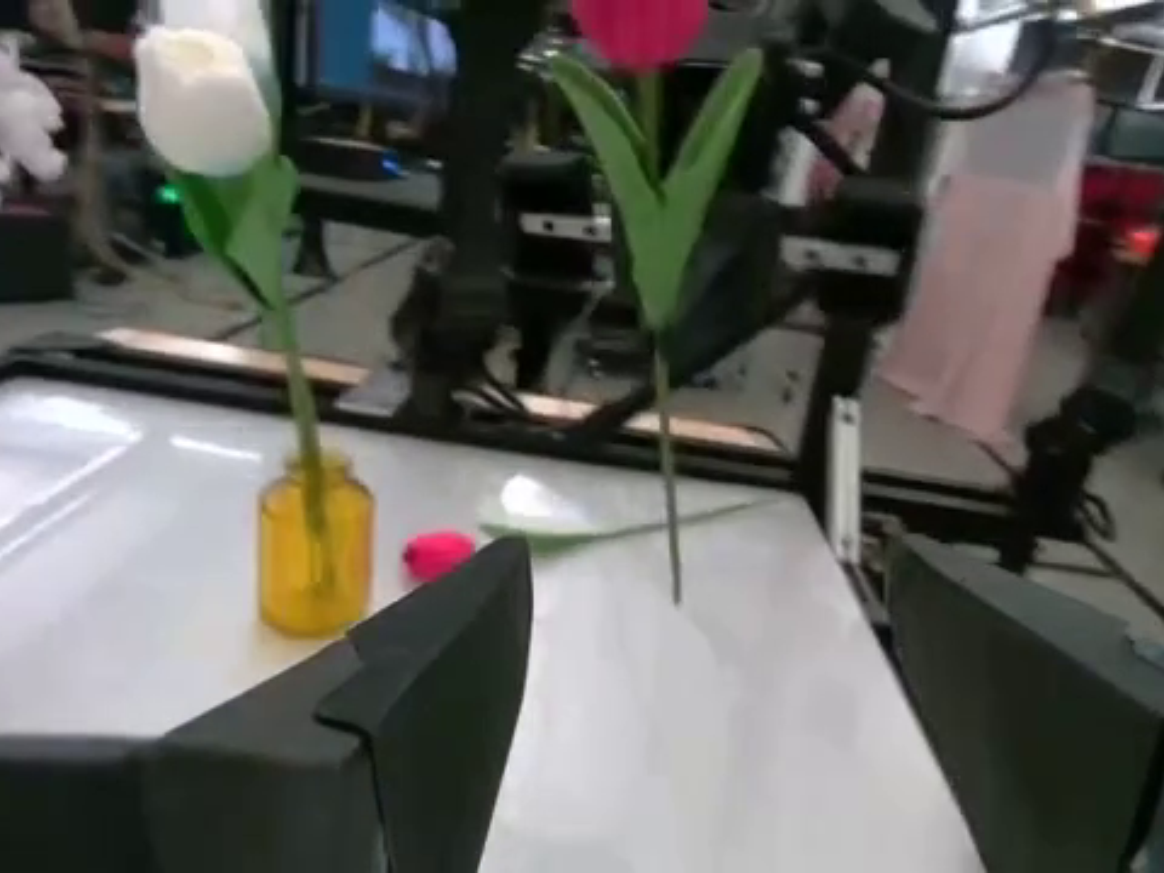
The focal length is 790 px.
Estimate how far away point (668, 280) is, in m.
0.303
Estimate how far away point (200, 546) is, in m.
0.509
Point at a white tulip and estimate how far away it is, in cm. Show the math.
Location: (207, 122)
Edge pixels: (139, 101), (265, 101)
Size in the image = 265 - 139 = 126 px
True size: about 3.7 cm
Distance from the camera = focal length * true size / size in the image = 790 * 3.7 / 126 = 23.2 cm
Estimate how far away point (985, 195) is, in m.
3.860
